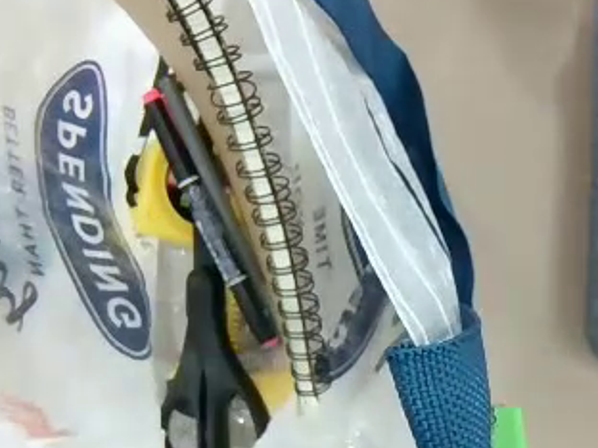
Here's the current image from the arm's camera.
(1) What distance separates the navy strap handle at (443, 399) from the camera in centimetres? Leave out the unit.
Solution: 11.0
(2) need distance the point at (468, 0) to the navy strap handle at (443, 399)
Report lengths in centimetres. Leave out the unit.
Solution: 33.7
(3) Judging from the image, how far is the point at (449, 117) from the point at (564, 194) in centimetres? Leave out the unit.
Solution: 7.7
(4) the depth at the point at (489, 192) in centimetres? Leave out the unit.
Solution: 36.8
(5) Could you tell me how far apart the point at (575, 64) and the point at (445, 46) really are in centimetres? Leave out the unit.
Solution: 8.0
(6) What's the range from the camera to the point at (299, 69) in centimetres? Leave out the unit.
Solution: 11.8
